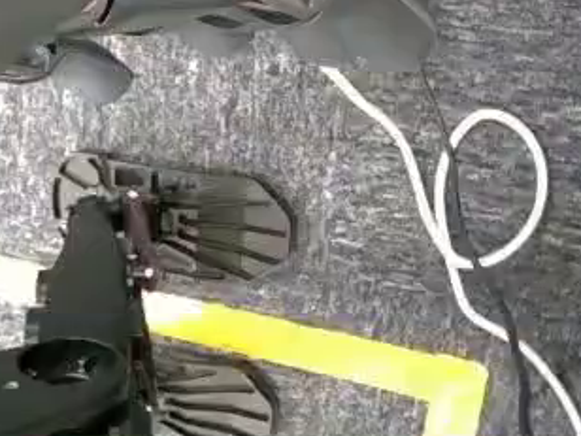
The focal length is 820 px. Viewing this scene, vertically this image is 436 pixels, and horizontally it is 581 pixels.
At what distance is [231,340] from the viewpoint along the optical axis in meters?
0.79

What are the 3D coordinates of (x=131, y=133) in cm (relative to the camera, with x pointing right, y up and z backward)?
(-15.3, 8.1, -77.6)

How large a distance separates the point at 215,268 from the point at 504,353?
26.6 cm

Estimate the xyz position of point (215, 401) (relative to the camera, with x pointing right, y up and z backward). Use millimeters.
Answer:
(-75, -182, -803)

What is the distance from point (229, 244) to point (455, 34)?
0.27 meters

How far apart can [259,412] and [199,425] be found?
6.8 cm

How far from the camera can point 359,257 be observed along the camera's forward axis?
0.74 m

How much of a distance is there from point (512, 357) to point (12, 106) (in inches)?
21.03

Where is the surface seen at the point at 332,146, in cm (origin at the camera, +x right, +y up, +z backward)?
(3.5, 6.1, -72.0)

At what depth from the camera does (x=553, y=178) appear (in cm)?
67.3

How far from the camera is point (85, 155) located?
2.555 feet

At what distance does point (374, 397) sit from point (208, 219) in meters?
0.23

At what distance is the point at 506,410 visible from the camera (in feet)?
2.40

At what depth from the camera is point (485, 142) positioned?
2.235 ft

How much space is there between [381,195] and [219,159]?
0.15 m

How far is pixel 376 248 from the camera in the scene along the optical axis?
73.0 cm

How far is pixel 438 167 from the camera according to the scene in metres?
0.70

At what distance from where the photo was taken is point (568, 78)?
0.65 metres
